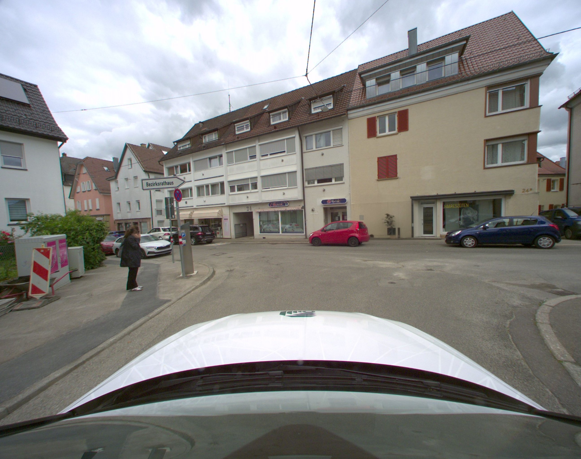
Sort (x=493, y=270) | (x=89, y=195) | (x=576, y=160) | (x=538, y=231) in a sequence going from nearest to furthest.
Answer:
(x=493, y=270) < (x=538, y=231) < (x=576, y=160) < (x=89, y=195)

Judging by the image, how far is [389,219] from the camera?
51.4 ft

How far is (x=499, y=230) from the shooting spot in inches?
390

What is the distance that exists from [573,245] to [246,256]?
15.6m

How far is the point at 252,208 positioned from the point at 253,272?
534 inches

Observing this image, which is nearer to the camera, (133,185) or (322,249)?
(322,249)

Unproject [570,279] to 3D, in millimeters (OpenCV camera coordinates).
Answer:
(6963, 1269, 5492)

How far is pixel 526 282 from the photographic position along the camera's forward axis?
553 cm

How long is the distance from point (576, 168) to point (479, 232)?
15.0 m

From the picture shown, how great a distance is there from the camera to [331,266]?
7989mm

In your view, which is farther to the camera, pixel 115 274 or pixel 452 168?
pixel 452 168

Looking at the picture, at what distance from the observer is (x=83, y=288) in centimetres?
605

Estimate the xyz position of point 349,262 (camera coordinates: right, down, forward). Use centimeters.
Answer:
(214, 133, 850)

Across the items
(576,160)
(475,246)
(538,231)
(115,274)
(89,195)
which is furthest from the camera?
(89,195)

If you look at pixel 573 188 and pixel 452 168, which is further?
pixel 573 188

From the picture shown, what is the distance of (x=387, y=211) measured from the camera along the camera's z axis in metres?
15.7

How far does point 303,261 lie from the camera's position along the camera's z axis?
9279 mm

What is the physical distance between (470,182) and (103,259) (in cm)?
2074

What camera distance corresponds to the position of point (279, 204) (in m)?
19.1

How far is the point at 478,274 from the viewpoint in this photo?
6216mm

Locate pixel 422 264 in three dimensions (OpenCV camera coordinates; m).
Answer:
(4.52, 1.25, 7.67)

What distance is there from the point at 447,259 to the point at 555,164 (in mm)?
30542

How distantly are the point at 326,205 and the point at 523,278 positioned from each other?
1244 centimetres
